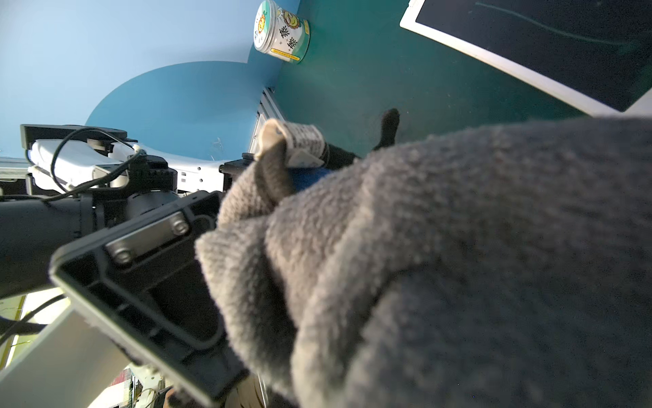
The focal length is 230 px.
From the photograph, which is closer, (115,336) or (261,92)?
(115,336)

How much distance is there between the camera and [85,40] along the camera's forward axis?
423 millimetres

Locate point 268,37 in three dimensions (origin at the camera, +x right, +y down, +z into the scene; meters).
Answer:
(-0.108, -0.266, 0.424)

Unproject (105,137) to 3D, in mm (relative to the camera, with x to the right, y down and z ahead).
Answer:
(-249, -56, 257)

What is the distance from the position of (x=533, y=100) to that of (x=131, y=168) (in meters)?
0.341

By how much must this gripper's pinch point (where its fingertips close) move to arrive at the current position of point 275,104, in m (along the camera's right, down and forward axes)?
(-0.131, -0.257, 0.491)

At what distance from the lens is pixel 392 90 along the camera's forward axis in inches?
11.91

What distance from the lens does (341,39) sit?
38.5cm

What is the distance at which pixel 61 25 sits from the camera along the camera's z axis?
39.8 cm

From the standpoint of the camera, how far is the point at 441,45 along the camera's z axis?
0.251 metres

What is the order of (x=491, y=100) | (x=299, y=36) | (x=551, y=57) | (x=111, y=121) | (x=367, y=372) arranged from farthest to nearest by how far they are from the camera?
(x=111, y=121) → (x=299, y=36) → (x=491, y=100) → (x=551, y=57) → (x=367, y=372)

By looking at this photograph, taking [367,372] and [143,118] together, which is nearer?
[367,372]

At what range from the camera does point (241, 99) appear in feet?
2.007

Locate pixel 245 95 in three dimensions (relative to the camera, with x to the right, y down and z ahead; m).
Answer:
(-0.216, -0.239, 0.608)

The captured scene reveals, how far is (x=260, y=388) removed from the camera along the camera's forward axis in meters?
0.059

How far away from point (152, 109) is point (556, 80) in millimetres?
711

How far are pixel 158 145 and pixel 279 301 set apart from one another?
73.1 centimetres

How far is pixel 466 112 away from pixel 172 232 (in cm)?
26.2

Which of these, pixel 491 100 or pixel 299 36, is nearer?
pixel 491 100

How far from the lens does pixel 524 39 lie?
195 millimetres

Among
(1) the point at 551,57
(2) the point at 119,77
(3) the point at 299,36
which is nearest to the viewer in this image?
(1) the point at 551,57

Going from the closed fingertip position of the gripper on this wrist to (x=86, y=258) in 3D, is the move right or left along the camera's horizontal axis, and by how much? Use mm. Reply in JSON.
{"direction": "left", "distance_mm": 83}

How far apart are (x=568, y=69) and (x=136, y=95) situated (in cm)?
71.3

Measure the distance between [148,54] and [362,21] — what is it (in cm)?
44.3

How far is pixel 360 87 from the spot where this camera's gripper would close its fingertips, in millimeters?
327

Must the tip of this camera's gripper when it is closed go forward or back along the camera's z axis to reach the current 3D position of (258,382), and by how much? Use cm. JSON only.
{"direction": "back", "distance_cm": 3.5}

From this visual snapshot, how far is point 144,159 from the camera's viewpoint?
0.651 feet
